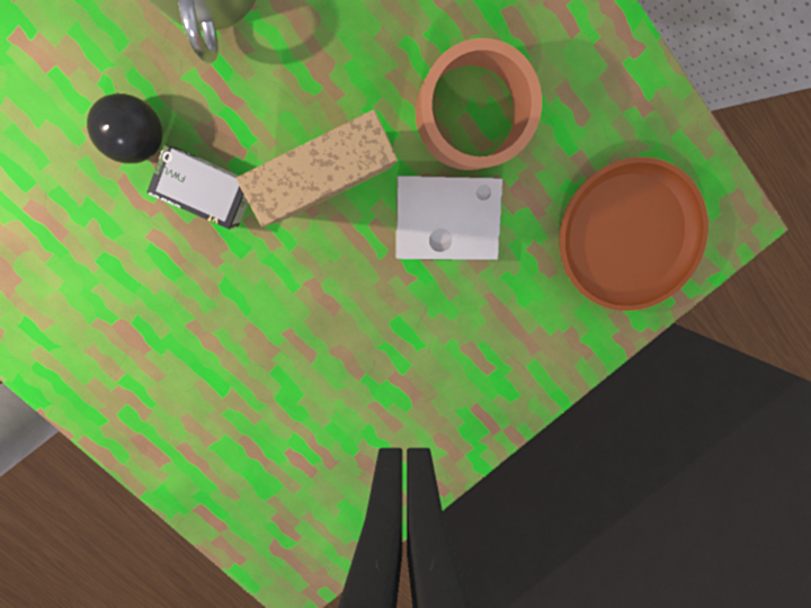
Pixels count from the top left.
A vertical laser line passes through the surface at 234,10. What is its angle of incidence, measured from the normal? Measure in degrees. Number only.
89
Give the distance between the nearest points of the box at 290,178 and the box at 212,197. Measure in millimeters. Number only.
14
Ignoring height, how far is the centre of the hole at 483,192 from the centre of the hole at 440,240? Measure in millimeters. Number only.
54
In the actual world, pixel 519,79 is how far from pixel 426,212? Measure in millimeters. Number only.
125
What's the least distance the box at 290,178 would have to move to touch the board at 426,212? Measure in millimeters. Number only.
9
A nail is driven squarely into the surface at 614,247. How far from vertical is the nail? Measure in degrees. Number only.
0
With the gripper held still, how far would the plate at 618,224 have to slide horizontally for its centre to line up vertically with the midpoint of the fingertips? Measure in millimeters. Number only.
227
